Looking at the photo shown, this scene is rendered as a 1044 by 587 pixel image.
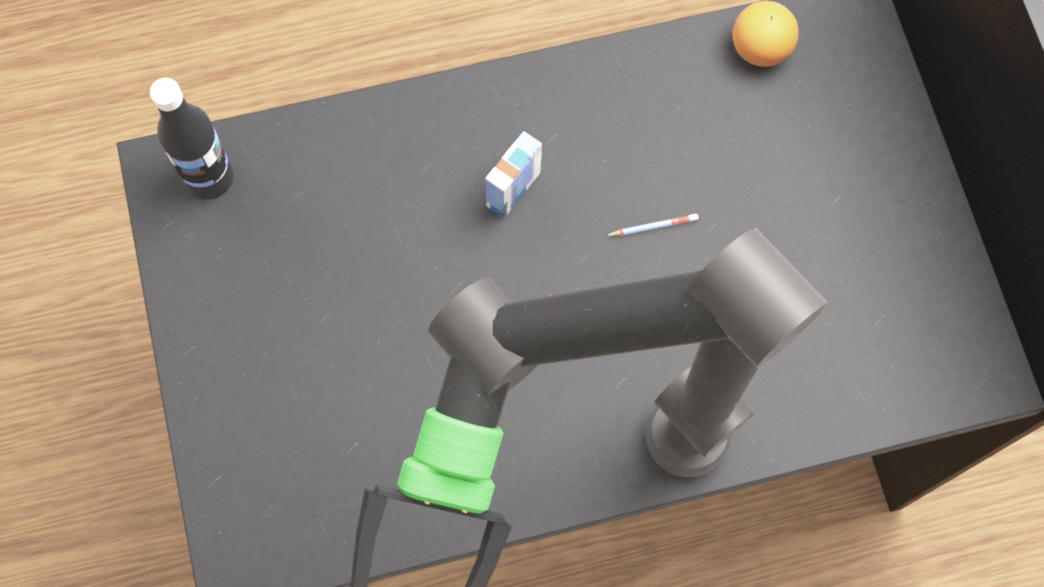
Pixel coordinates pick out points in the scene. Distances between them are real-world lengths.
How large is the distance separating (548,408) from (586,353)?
503 millimetres

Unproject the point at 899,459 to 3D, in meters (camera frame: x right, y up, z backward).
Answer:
(0.583, -0.257, -2.151)

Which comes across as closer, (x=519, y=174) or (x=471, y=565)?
(x=519, y=174)

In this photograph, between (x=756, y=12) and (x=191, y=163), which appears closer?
(x=191, y=163)

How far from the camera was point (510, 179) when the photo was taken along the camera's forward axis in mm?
1588

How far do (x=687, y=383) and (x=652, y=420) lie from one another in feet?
0.780

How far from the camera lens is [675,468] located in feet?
5.067

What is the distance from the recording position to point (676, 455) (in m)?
1.546

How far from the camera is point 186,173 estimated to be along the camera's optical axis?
1.595 m

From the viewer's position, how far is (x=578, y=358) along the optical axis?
3.653 ft

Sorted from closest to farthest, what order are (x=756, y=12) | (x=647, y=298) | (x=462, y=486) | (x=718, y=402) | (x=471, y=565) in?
(x=647, y=298) → (x=462, y=486) → (x=718, y=402) → (x=756, y=12) → (x=471, y=565)

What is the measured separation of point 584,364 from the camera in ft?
5.293

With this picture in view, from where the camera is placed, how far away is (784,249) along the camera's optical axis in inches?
65.39

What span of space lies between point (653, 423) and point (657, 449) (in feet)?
0.098

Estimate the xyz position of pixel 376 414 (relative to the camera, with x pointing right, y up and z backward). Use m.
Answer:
(-0.167, -0.139, -1.591)

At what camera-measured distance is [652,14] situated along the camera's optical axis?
2531 mm

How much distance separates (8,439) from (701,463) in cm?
126.8
